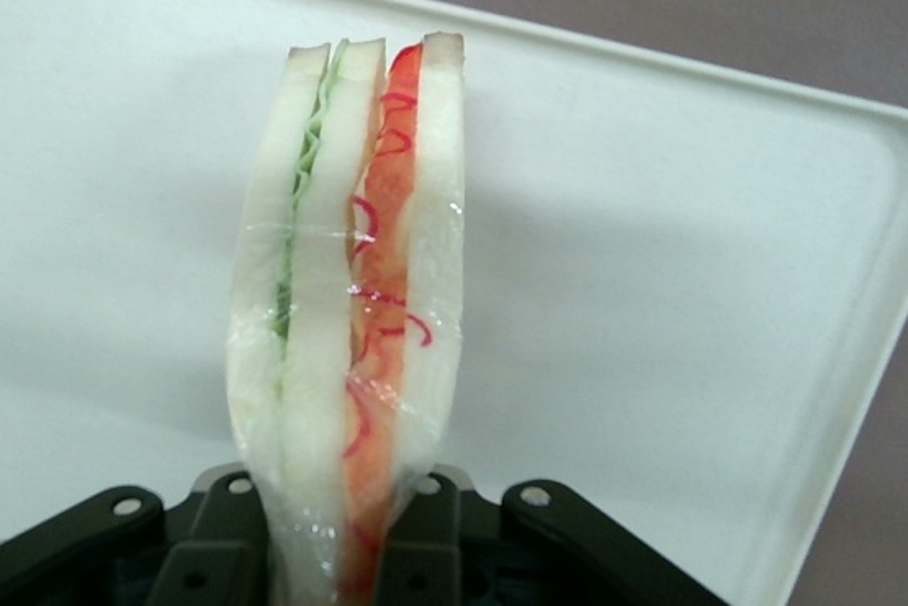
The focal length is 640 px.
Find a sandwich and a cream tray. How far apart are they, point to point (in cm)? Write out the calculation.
Sandwich: pixel (347, 325), depth ≈ 12.9 cm
Cream tray: pixel (678, 274), depth ≈ 24.8 cm
Offset in the image plane ≈ 12.2 cm
Depth offset = 24.8 - 12.9 = 11.9 cm
Straight-line distance = √(offset in the image plane² + depth offset²) = √(12.2² + 11.9²) = 17.0 cm
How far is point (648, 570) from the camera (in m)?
0.094
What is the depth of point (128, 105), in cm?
22.9
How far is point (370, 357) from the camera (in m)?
0.125
